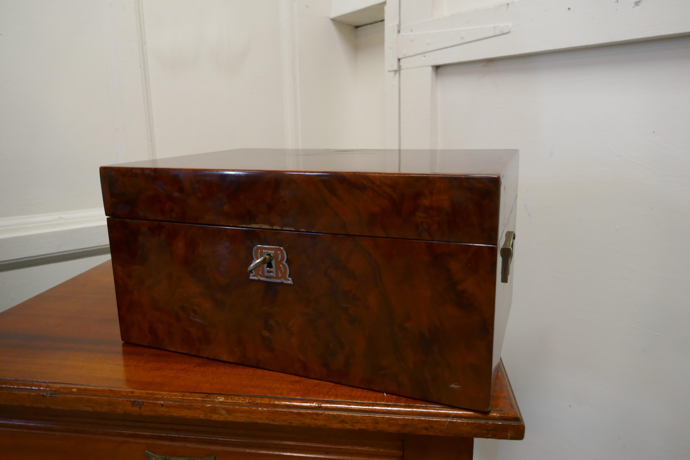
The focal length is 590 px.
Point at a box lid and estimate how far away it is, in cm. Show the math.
Location: (325, 190)
Opposite edges: (101, 183), (515, 194)
Span in the image = √((515 - 101)² + (194 - 183)²) = 414 px
Real span ≈ 29.0 cm
Depth = focal length × real span / span in the image = 590 × 29.0 / 414 = 41.3 cm
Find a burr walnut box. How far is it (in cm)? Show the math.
Location: (321, 263)
Opposite edges: (110, 242), (511, 283)
Span in the image = √((511 - 110)² + (283 - 242)²) = 403 px
Real span ≈ 28.5 cm
Depth = focal length × real span / span in the image = 590 × 28.5 / 403 = 41.7 cm
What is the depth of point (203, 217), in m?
0.44
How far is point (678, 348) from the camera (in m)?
0.59
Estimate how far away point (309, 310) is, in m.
0.42
